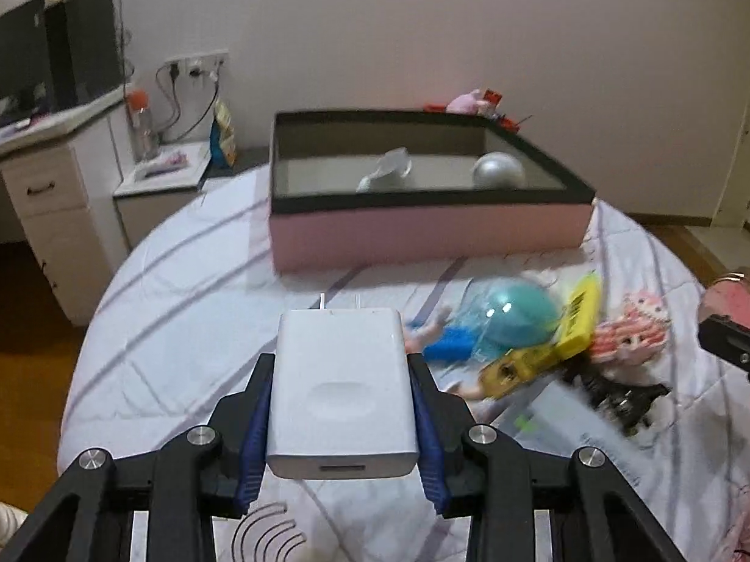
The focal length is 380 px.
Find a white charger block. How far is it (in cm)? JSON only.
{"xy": [341, 411], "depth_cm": 9.0}
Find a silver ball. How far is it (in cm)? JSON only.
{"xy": [497, 169], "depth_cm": 27.6}
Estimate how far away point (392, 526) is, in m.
0.129
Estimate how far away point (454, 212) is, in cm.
26.2
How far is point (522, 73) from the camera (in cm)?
129.0
